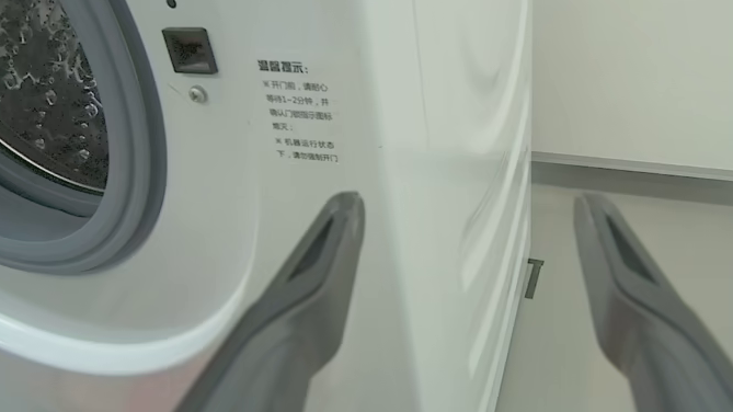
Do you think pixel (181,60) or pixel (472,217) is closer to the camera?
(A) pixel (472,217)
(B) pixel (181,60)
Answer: B
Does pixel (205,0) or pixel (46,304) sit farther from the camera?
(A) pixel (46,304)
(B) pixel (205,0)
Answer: A
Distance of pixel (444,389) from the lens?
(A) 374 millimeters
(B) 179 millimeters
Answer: A
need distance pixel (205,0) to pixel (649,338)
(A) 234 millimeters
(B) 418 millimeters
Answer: A
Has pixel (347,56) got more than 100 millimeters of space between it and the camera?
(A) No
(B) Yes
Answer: B
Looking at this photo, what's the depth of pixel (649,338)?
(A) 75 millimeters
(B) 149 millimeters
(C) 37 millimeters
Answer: A
